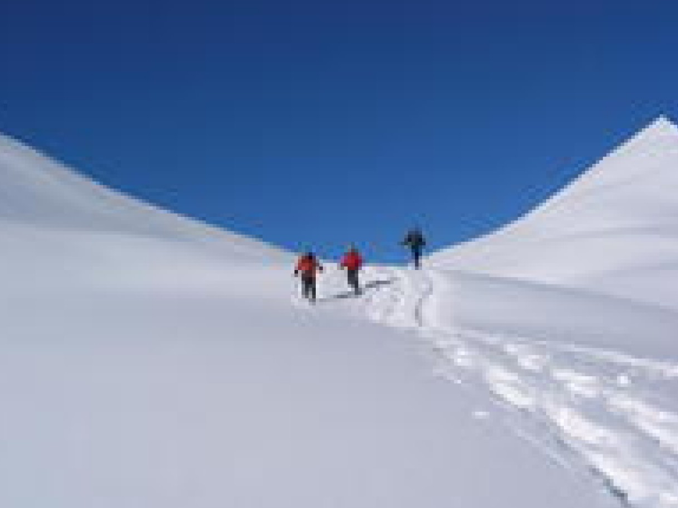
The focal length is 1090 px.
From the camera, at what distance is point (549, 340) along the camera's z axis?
16.7 m

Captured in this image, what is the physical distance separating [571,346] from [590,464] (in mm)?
7629

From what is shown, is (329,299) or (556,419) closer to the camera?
(556,419)

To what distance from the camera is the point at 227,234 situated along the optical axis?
52.4 m

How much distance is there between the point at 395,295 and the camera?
81.7 feet

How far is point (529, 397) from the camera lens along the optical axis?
11.3 metres

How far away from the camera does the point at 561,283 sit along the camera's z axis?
49.0m

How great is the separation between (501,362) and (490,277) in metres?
19.1

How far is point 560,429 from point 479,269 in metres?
51.3

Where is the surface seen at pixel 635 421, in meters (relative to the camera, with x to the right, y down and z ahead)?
(2.84, 1.61, 10.49)

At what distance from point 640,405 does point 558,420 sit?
59.9 inches

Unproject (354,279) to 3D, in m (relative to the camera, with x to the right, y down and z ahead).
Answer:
(0.37, 0.61, 25.83)

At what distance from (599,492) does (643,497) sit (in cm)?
32

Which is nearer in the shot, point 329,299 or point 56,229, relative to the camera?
point 329,299

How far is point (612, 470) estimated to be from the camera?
860 cm

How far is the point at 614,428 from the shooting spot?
1005 centimetres

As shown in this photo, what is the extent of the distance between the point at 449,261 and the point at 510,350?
61.2m

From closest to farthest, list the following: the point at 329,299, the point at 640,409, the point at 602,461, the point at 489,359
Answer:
the point at 602,461, the point at 640,409, the point at 489,359, the point at 329,299

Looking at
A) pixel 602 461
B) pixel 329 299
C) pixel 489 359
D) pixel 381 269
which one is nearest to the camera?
pixel 602 461

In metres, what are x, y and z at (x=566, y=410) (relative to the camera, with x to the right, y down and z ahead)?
(2.23, 1.53, 10.68)

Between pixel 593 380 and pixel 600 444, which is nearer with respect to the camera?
pixel 600 444

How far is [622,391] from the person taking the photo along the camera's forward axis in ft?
39.9

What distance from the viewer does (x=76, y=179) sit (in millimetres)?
56676
